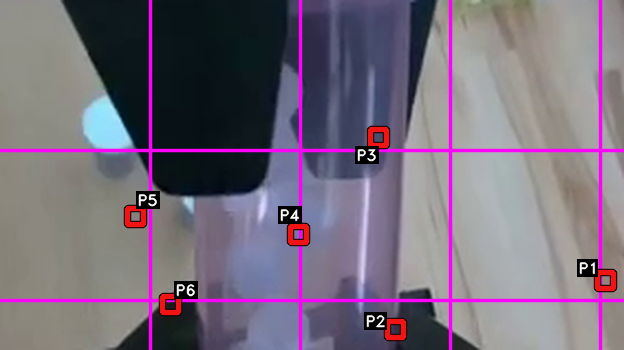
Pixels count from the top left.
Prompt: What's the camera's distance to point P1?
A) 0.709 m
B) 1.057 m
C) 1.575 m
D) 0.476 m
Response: D) 0.476 m

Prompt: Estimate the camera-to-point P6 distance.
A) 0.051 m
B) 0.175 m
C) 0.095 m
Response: C) 0.095 m

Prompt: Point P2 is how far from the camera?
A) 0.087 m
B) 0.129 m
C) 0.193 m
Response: A) 0.087 m

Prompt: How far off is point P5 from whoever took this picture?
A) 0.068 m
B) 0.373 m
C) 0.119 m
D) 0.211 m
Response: B) 0.373 m

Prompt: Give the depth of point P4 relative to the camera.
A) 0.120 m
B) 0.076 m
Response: B) 0.076 m

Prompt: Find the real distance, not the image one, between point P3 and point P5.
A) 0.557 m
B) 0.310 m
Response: B) 0.310 m

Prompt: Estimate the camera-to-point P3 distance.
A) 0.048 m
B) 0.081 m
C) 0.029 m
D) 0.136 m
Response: B) 0.081 m

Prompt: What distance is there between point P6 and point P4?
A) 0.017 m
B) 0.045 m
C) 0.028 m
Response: C) 0.028 m

